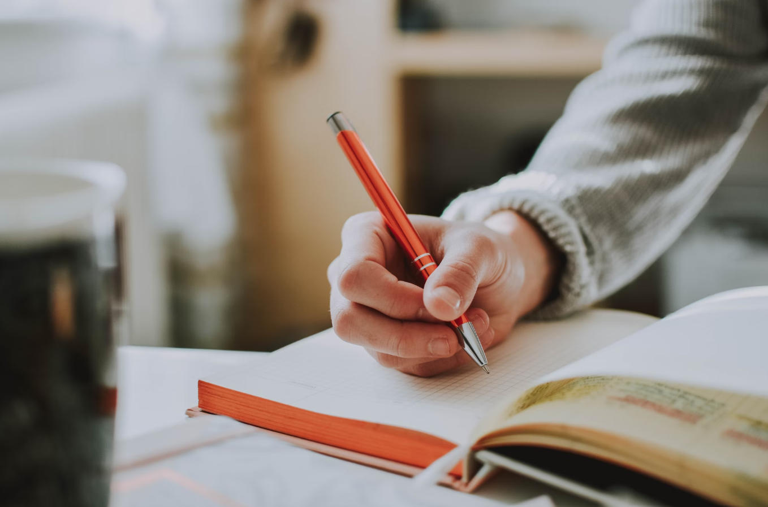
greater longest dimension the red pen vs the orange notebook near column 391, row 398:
orange notebook
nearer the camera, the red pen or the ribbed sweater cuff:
red pen
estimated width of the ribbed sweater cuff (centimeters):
8
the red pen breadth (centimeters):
1
